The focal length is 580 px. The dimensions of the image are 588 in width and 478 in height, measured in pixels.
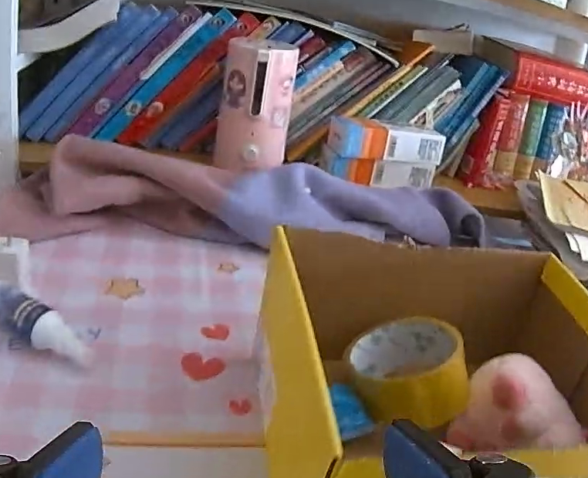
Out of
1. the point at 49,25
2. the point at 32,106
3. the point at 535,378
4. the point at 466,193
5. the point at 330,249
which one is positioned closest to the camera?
the point at 535,378

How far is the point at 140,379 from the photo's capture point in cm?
40.9

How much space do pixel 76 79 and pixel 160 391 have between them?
458 millimetres

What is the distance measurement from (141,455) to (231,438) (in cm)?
6.4

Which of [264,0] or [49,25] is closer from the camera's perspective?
[49,25]

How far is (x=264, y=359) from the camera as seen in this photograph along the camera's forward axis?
401 millimetres

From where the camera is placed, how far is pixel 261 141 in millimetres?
666

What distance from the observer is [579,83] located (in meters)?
0.805

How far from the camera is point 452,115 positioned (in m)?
0.783

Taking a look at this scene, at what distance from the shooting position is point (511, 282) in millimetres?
457

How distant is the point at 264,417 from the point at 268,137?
0.373 metres

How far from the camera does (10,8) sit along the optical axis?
1.793ft

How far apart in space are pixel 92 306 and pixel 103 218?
15.6 cm

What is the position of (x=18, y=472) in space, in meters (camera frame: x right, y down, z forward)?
(-0.050, 0.042, 0.090)

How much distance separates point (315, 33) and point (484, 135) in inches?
11.23

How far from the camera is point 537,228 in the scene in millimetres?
710

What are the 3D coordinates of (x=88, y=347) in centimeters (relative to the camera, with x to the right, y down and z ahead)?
(-15.5, 8.1, 41.2)

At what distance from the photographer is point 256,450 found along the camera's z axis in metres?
0.368

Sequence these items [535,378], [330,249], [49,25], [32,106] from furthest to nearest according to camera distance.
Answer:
[32,106] > [49,25] > [330,249] > [535,378]

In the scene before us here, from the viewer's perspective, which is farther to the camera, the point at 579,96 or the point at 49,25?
the point at 579,96

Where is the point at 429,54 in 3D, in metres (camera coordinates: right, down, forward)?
(0.191, -0.260, 0.767)

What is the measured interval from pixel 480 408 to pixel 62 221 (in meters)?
0.439

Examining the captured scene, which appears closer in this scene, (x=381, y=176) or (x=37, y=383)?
(x=37, y=383)
